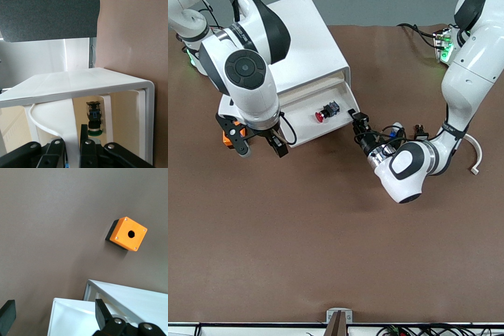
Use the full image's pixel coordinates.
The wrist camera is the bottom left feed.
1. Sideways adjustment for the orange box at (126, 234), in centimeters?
Something like 18.7 centimeters to the right.
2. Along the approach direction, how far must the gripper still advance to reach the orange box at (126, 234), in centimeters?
Something like 22.2 centimeters.
